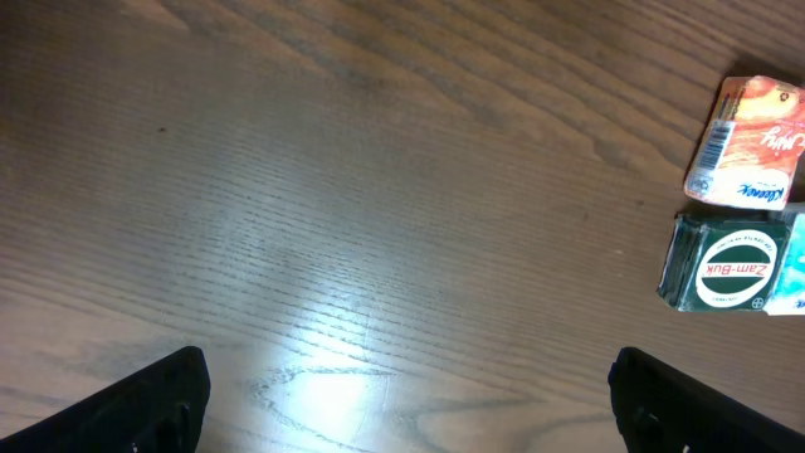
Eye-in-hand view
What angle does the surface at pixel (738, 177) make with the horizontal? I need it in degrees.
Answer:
18°.
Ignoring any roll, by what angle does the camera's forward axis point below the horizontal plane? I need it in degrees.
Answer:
72°.
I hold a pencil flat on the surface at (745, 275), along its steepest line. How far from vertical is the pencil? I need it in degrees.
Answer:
87°.
